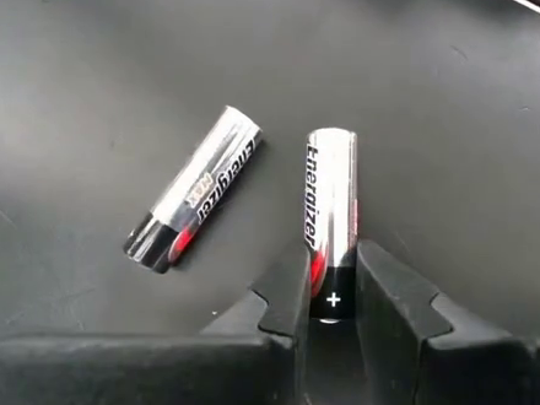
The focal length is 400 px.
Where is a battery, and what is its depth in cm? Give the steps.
Pixel: (160, 238)
Opposite edges: (141, 263), (249, 120)
Apparent size = √((249 - 141)² + (263 - 120)²) = 179 px
Actual size ≈ 4.6 cm
Depth = focal length · actual size / apparent size = 400 · 4.6 / 179 = 10.3 cm
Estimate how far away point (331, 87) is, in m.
0.106
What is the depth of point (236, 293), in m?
0.103
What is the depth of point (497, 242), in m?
0.097
